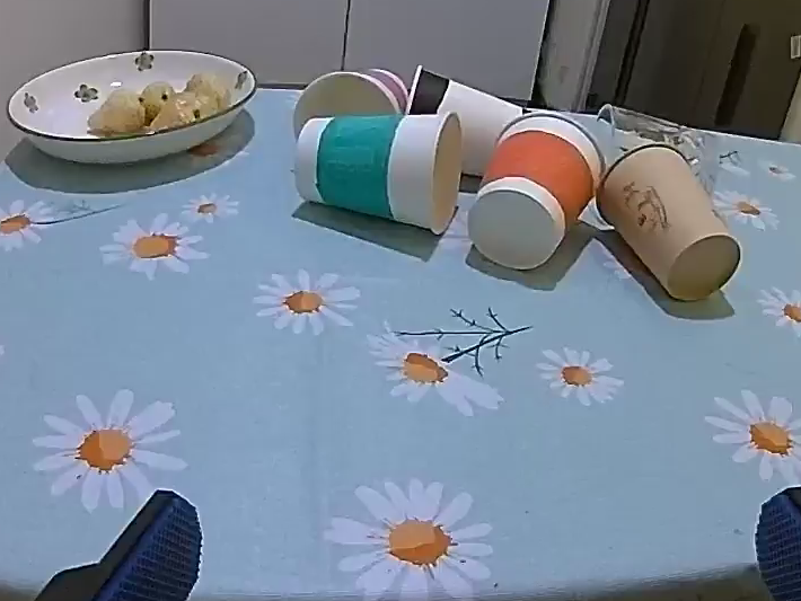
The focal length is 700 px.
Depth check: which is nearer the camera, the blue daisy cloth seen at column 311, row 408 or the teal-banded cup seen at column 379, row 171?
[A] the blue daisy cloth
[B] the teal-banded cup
A

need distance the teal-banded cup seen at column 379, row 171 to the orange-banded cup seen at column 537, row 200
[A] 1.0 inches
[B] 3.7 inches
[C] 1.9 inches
B

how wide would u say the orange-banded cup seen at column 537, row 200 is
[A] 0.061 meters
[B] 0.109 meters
A

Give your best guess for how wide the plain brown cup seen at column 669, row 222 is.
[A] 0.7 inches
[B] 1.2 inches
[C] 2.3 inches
C

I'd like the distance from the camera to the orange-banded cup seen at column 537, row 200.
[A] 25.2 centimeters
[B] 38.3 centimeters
B

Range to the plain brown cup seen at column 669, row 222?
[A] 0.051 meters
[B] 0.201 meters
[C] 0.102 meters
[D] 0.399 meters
D

